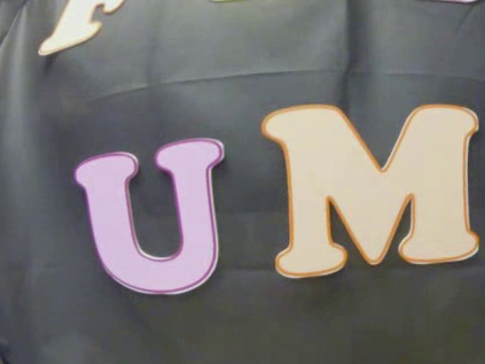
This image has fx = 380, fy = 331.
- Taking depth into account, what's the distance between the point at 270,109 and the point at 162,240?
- 308 millimeters.
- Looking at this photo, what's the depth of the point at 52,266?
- 693 millimeters.
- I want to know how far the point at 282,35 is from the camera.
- 622 millimeters.
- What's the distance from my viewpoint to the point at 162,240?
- 646 millimeters.
